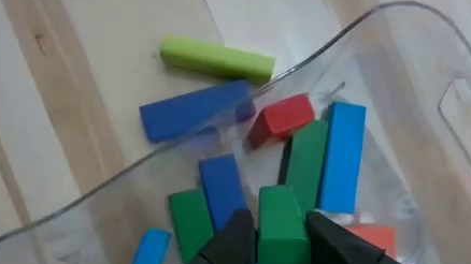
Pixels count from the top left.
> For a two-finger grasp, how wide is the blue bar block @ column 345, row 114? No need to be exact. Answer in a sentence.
For the blue bar block @ column 345, row 114, the width is 25 mm.
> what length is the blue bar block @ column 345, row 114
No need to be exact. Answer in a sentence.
In the real world, the longest dimension of the blue bar block @ column 345, row 114 is about 75 mm.
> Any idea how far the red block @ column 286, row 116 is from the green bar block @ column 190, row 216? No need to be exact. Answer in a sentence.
The green bar block @ column 190, row 216 lies at a distance from the red block @ column 286, row 116 of about 96 mm.
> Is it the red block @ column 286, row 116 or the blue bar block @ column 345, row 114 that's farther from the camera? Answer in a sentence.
Of the red block @ column 286, row 116 and the blue bar block @ column 345, row 114, the more remote from the camera is the blue bar block.
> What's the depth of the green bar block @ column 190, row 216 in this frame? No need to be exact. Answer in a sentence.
Looking through the camera, the green bar block @ column 190, row 216 is about 230 mm away.
